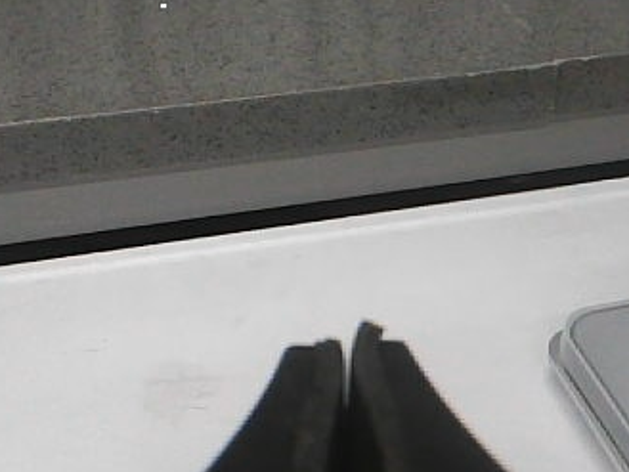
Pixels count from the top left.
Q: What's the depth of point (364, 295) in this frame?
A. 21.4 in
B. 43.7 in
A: A
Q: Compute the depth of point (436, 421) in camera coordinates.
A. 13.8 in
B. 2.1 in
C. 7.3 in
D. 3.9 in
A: D
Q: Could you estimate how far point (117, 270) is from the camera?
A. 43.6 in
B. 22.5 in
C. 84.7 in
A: B
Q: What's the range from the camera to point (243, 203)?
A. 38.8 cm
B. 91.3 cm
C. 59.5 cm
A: C
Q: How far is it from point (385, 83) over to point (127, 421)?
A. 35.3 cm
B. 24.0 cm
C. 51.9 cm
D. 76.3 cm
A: B
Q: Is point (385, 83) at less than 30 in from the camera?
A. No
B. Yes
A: B
